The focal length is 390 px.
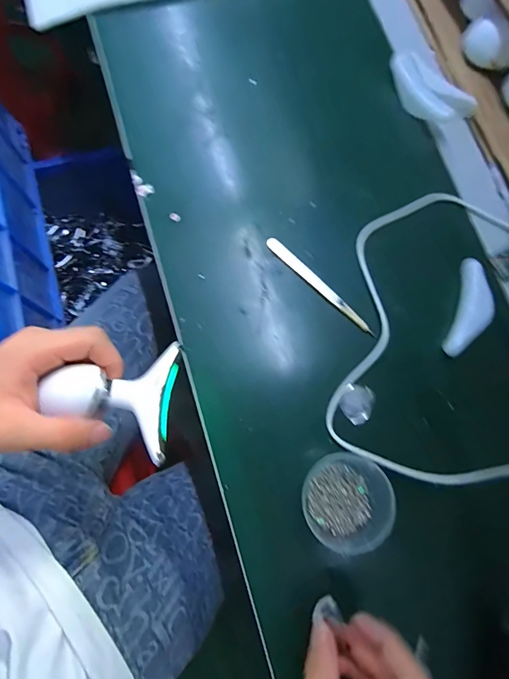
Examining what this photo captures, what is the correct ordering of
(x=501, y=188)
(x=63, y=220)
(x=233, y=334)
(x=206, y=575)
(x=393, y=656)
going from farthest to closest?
(x=63, y=220) > (x=206, y=575) > (x=501, y=188) > (x=233, y=334) > (x=393, y=656)

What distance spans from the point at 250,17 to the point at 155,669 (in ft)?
2.204

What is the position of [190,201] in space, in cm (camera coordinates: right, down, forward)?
(-6.2, -13.4, 38.0)

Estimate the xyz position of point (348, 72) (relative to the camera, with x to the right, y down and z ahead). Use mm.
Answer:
(99, -279, 408)

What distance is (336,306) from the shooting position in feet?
1.168

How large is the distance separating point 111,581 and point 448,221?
0.484 meters

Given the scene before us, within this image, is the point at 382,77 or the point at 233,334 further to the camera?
the point at 382,77

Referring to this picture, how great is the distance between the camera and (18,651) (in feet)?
1.020

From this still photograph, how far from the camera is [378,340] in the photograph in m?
0.345

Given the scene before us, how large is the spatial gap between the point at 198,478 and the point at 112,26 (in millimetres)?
566

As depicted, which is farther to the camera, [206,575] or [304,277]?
[206,575]

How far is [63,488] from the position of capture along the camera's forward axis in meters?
0.416

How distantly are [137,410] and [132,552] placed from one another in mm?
242

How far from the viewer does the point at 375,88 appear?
0.404 meters

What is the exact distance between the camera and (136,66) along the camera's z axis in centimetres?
41.3

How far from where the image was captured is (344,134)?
0.404 metres

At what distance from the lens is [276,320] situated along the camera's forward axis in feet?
1.155

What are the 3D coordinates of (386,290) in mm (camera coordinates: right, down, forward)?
(122, -46, 363)

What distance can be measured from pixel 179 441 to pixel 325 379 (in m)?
0.319

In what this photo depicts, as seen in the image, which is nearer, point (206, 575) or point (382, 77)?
point (382, 77)

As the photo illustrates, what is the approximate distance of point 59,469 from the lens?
0.444 metres

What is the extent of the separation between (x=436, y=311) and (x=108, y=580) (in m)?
0.406

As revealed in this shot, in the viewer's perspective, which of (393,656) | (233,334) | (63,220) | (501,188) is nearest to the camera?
(393,656)
